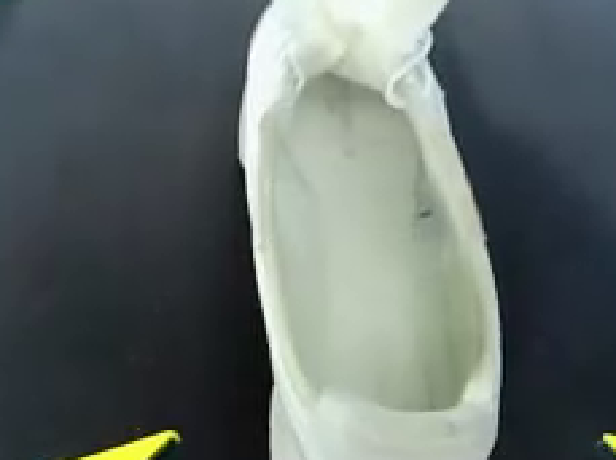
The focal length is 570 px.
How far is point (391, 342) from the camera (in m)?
0.248
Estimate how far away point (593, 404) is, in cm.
25.5
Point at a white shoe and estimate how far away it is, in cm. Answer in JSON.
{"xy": [372, 254], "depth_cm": 26.2}
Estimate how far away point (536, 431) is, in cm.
24.8
